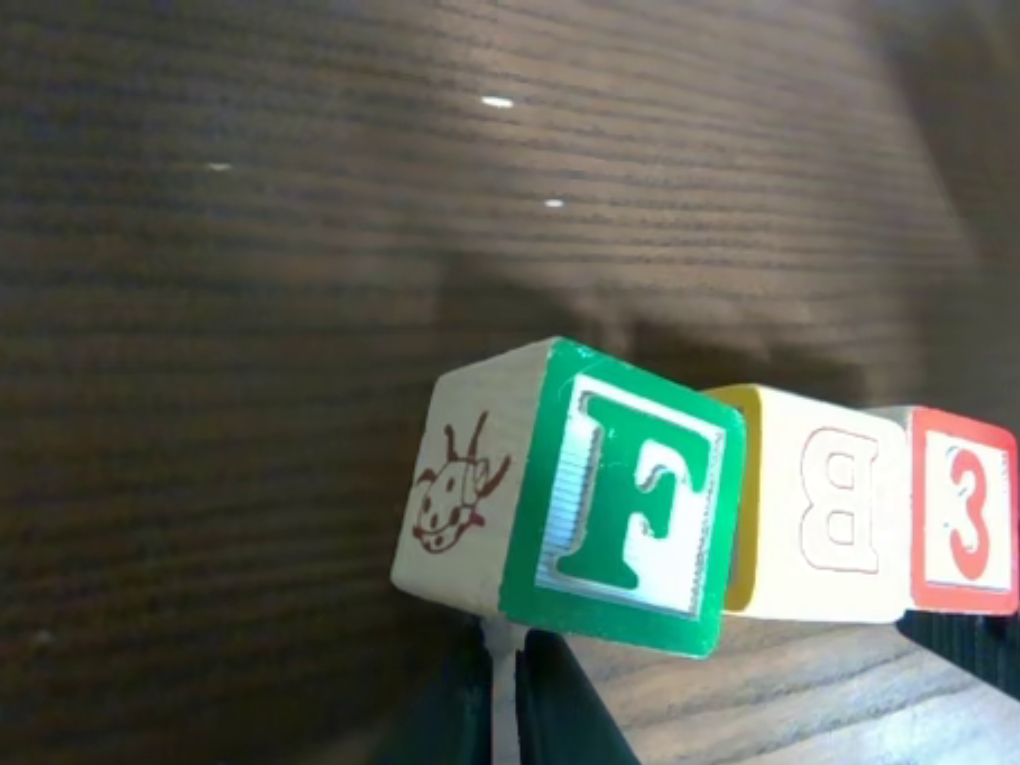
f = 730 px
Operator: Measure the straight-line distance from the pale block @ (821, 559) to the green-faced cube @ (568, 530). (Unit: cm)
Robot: 4.0 cm.
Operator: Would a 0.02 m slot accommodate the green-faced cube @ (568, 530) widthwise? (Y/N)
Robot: N.
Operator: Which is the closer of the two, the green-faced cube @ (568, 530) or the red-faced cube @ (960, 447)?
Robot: The green-faced cube.
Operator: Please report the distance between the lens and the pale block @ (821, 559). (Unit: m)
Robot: 0.095 m.
